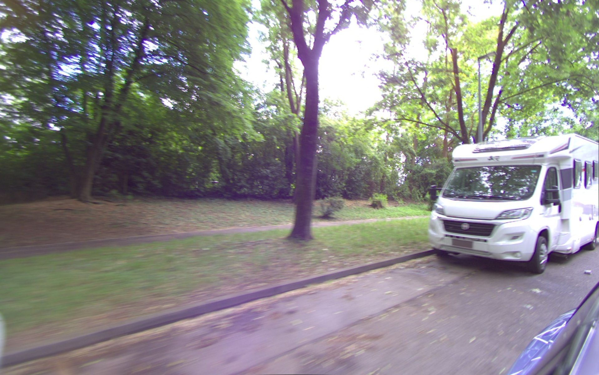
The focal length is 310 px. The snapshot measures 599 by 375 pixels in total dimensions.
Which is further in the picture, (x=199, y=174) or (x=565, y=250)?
(x=199, y=174)

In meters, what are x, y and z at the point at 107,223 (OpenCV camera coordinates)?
(-6.60, 1.34, 10.86)

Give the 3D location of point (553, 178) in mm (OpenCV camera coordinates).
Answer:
(5506, -108, 6598)

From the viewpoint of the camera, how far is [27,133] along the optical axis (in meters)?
14.4

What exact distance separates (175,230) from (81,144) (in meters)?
7.71

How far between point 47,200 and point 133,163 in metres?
4.61

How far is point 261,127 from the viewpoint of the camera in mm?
16601

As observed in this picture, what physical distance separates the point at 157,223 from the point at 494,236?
10.7 m

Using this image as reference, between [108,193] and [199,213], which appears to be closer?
[199,213]

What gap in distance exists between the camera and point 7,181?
13416 millimetres

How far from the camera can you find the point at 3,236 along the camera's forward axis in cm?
866

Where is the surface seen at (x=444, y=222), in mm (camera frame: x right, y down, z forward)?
(3090, 759, 6436)

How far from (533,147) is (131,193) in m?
15.8

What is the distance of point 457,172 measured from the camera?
24.4 feet

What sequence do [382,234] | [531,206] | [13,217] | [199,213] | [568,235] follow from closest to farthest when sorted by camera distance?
[531,206]
[568,235]
[382,234]
[13,217]
[199,213]

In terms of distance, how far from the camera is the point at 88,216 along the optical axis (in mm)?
11438

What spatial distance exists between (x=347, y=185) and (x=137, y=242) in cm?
1673

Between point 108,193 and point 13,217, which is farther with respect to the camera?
point 108,193

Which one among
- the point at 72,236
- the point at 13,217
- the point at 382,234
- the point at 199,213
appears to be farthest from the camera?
the point at 199,213

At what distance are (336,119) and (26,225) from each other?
46.1ft

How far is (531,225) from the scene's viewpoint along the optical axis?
5490 mm

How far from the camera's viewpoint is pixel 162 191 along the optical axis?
53.6 feet

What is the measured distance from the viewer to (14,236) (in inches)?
343
